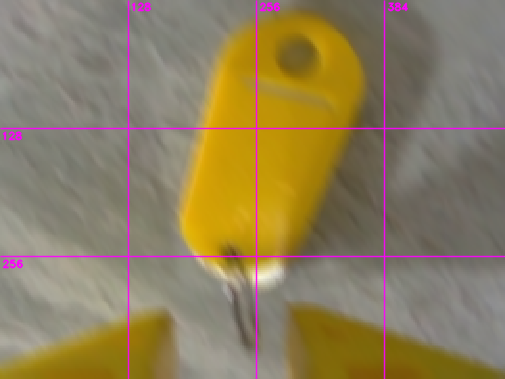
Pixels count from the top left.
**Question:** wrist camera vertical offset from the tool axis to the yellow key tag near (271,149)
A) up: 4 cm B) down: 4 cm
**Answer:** A

